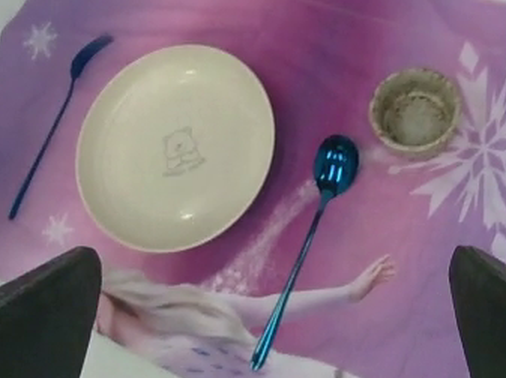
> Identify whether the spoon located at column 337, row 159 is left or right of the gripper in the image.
right
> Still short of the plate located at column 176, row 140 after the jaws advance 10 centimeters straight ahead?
yes
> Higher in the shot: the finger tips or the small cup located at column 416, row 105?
the small cup located at column 416, row 105
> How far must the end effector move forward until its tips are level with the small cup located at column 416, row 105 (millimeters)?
295 millimeters
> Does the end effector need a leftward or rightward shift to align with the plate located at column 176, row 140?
left
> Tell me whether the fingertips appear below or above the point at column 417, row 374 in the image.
above
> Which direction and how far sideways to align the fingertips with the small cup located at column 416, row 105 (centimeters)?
right 11.6 centimeters
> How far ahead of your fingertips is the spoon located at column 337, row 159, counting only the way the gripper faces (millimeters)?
250 millimeters
